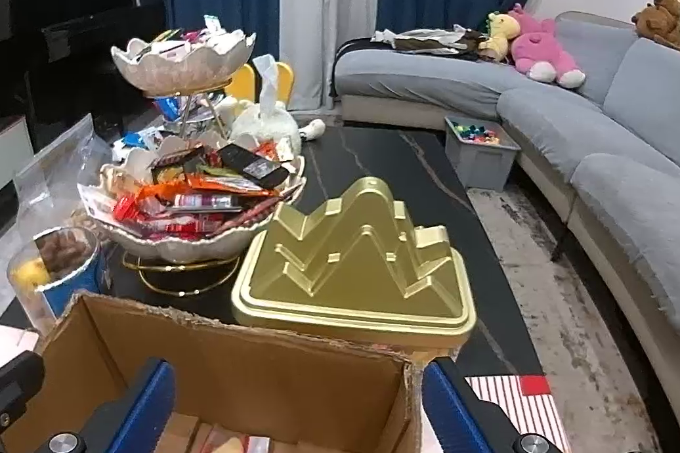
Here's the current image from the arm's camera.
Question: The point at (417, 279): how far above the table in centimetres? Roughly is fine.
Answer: 13 cm.

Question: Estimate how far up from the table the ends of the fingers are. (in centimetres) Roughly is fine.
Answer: 23 cm.

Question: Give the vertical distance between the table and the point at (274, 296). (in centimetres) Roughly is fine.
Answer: 11 cm.

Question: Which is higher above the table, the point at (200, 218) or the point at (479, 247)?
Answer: The point at (200, 218).

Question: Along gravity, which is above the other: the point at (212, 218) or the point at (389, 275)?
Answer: The point at (389, 275).

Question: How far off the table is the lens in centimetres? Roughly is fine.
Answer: 34 cm.

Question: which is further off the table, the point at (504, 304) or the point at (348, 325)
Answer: The point at (348, 325).

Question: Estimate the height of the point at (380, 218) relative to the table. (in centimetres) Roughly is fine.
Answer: 17 cm.

